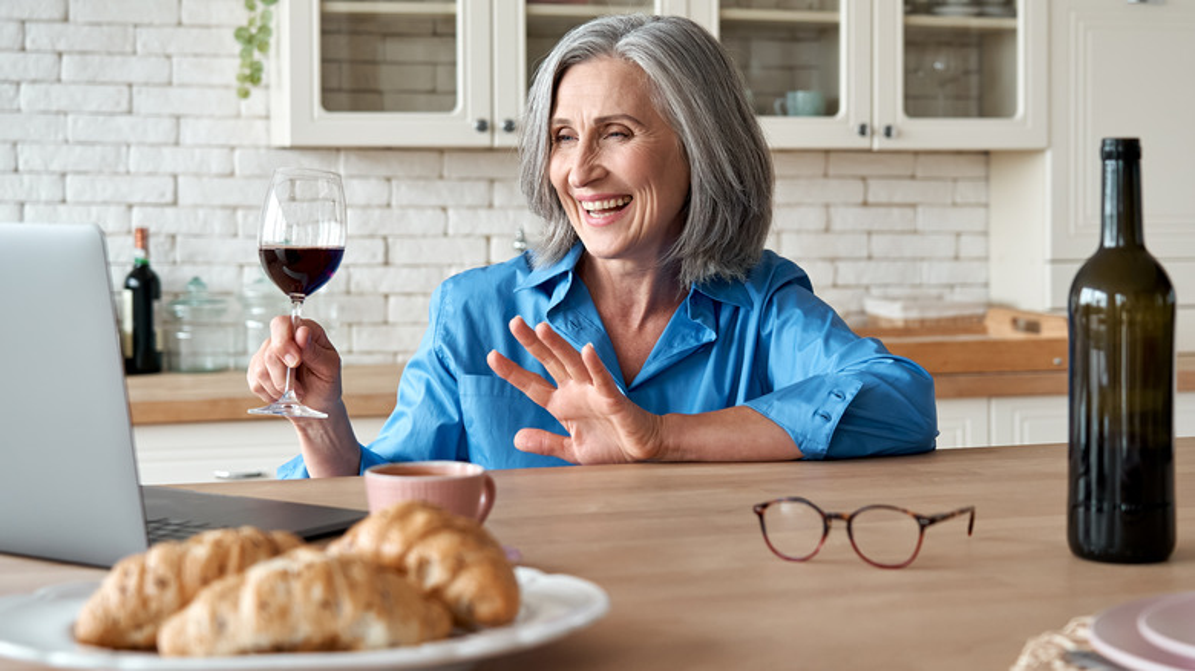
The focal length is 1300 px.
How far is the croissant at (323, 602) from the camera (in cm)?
65.4
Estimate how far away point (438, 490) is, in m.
0.991
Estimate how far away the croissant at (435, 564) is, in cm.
72.2
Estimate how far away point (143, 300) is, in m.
3.270
